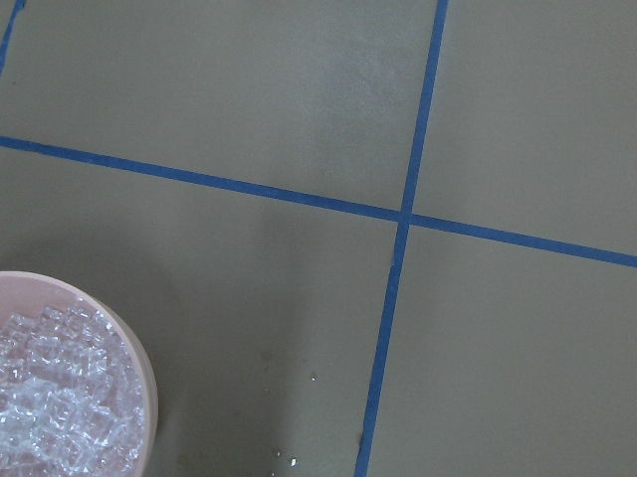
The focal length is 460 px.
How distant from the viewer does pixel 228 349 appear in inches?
15.53

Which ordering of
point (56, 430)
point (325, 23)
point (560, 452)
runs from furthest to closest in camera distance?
point (325, 23)
point (560, 452)
point (56, 430)

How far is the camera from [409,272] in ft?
1.330

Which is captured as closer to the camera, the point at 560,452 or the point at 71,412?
the point at 71,412

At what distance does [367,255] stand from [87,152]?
0.273 metres

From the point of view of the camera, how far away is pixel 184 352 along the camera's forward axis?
0.394 metres

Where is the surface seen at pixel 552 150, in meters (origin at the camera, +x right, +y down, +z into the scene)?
(0.214, -0.080, 0.423)

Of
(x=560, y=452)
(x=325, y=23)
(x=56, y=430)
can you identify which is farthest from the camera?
(x=325, y=23)

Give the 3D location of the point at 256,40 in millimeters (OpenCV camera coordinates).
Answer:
(-61, -189, 440)

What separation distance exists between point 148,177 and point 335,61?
206 mm

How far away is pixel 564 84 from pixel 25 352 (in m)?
0.522

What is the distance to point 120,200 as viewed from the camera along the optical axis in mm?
415

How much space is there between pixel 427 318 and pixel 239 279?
0.549ft

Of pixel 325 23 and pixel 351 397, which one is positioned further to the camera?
pixel 325 23

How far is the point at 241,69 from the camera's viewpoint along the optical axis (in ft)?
1.429

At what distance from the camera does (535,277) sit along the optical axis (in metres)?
0.405

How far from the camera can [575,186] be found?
1.371ft

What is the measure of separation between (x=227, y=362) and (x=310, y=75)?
0.273 m

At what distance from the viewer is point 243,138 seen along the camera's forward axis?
424 mm

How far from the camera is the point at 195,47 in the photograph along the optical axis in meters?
0.439

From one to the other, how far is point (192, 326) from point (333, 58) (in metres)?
0.280

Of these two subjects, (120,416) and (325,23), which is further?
(325,23)

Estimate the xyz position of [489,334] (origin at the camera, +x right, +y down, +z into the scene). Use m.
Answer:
(0.146, 0.084, 0.397)
